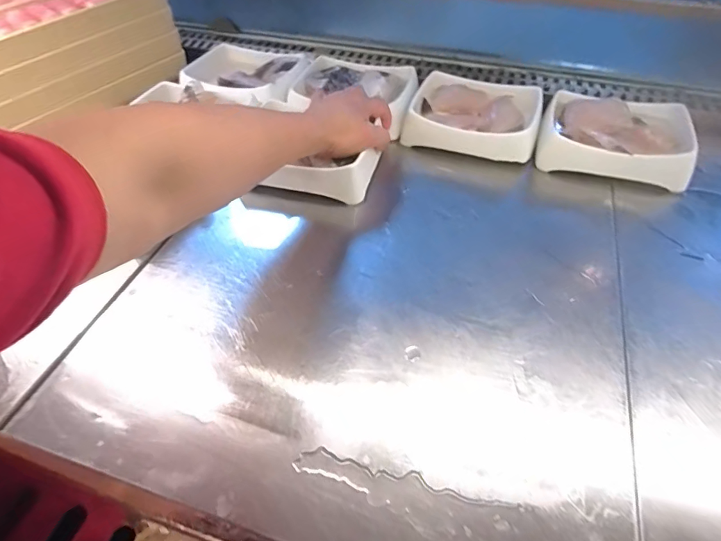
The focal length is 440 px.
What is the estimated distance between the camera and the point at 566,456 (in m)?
0.300

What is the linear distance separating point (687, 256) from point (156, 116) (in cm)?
46.8

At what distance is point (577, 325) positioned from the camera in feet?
1.216

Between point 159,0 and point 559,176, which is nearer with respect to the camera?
point 559,176

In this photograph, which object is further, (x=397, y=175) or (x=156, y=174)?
(x=397, y=175)

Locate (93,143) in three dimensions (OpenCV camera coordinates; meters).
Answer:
(-0.138, -0.066, 0.226)

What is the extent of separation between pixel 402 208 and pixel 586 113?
27.4 centimetres

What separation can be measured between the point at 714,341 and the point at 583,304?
0.101 m

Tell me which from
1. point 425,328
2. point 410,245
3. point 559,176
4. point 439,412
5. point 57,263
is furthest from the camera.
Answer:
point 559,176

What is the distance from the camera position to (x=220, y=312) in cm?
38.7

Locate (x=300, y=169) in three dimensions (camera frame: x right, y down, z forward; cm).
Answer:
(-6.3, -10.7, 46.5)

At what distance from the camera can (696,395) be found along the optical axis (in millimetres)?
324

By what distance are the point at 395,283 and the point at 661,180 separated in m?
0.325

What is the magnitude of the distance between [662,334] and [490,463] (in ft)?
0.615

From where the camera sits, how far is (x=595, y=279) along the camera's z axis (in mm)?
402

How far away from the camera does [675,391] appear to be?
32.7 cm

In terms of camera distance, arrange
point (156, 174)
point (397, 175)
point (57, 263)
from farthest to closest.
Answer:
point (397, 175) > point (156, 174) > point (57, 263)

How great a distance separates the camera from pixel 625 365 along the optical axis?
0.343 metres

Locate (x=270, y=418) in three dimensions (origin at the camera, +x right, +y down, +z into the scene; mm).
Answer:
(-66, 109, 323)

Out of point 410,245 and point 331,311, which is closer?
point 331,311

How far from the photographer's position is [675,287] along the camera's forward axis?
1.294ft

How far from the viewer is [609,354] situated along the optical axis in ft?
1.150

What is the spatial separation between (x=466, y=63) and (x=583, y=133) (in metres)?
0.251
